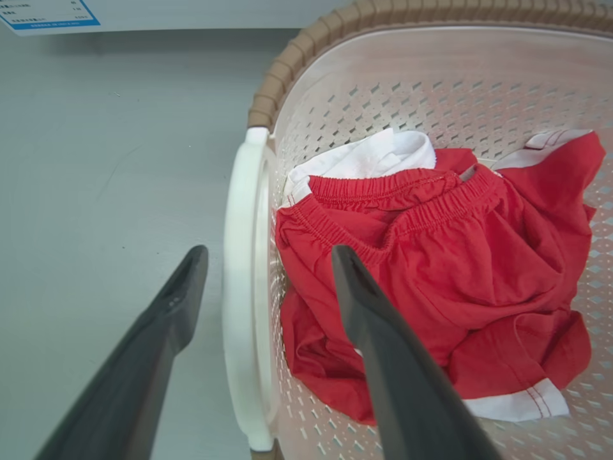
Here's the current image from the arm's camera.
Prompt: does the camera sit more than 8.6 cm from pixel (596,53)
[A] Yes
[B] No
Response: A

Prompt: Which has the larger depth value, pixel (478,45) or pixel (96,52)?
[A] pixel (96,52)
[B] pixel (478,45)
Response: A

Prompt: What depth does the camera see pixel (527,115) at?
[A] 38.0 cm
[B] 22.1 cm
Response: B

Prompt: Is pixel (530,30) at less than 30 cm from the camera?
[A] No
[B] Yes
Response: B

